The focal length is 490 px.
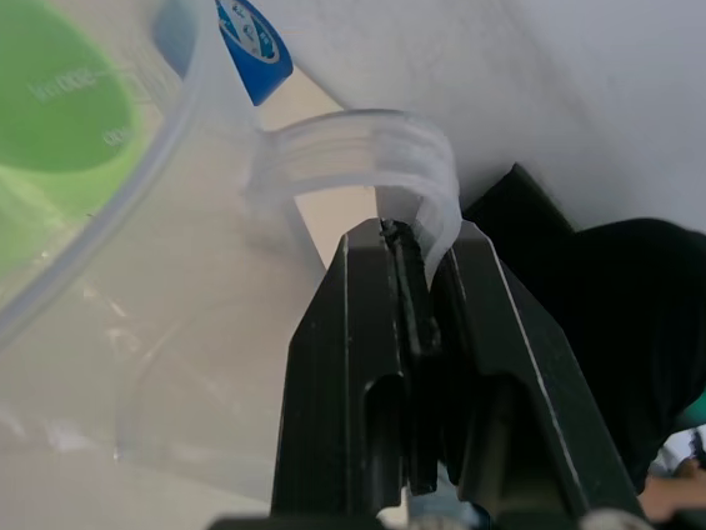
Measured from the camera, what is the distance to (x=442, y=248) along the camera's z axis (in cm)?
7.0

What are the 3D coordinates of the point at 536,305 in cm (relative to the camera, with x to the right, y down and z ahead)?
(2.4, 0.5, 6.4)

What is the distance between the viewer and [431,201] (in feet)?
0.236

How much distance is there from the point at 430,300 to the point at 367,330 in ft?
0.038

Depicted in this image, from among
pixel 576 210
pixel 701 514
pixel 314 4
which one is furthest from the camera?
pixel 576 210

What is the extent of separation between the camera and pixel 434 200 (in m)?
0.071

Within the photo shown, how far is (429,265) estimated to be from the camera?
70 mm

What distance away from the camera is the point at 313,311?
0.211 feet

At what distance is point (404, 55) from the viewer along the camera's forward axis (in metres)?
0.555

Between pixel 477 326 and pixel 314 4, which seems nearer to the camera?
pixel 477 326

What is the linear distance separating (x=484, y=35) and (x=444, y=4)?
0.200ft

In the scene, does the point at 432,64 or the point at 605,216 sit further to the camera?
the point at 605,216

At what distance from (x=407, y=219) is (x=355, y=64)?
532mm

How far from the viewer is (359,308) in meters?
0.063

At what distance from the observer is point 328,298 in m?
0.065

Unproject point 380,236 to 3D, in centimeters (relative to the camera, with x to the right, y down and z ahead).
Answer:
(0.4, -0.4, 7.3)

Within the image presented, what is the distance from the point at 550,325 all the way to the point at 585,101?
665 millimetres

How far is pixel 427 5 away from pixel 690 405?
0.849 meters

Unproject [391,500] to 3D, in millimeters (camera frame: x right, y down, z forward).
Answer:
(5, 29, 61)

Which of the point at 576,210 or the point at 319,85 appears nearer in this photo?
the point at 319,85

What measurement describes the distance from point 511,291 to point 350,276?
0.071 feet

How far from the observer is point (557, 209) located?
798mm

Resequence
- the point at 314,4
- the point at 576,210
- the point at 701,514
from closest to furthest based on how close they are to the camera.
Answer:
the point at 701,514
the point at 314,4
the point at 576,210
